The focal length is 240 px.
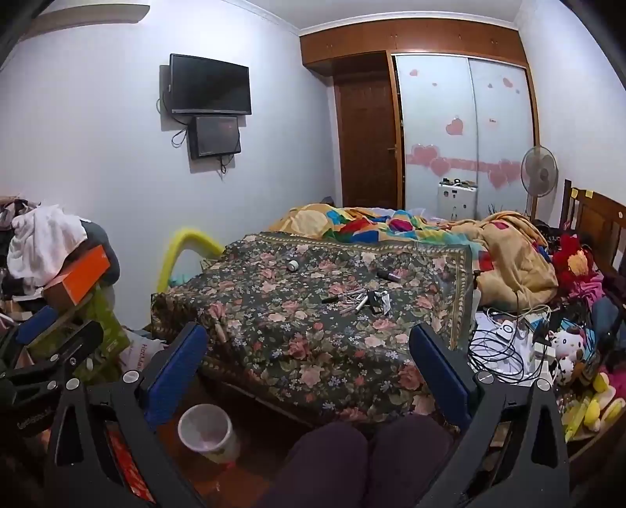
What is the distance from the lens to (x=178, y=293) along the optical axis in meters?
0.738

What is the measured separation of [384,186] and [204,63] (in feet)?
8.142

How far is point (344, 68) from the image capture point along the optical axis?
2264 mm

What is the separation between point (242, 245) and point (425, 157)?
1.956 m

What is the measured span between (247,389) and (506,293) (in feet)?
2.915

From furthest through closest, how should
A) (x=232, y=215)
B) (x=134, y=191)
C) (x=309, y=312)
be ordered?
1. (x=232, y=215)
2. (x=134, y=191)
3. (x=309, y=312)

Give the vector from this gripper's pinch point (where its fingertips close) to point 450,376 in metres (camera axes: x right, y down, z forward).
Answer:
(0.056, 0.010, -0.056)

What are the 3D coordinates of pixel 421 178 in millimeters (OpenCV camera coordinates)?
(1134, -782, 2090)

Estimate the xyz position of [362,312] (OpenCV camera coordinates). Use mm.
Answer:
(151, 144, 616)

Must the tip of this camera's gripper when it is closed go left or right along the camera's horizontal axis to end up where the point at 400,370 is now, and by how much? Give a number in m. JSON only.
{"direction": "right", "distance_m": 0.196}

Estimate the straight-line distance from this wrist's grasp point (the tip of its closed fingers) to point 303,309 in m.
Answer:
0.535

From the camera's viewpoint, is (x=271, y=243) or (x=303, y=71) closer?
(x=271, y=243)

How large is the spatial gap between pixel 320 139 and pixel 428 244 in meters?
2.381

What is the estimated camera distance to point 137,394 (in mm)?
62

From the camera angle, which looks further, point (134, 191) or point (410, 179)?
point (410, 179)

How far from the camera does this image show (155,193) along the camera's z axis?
115.6 centimetres

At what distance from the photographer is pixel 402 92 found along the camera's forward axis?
1.815 m

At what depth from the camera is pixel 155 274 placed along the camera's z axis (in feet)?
4.021

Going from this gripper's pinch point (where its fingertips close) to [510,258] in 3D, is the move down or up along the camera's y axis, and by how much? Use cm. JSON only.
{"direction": "up", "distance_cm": 3.4}

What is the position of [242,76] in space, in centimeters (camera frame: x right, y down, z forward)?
(-47.4, -136.4, 137.9)

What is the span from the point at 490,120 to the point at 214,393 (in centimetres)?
291.7

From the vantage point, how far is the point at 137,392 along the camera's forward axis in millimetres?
62

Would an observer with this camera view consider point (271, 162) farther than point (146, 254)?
Yes

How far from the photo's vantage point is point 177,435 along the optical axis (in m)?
0.653

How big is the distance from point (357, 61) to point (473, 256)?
100.26 inches

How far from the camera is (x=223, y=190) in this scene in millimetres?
1603

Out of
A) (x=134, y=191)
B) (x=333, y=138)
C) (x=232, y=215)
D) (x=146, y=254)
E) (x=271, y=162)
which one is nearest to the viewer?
(x=134, y=191)
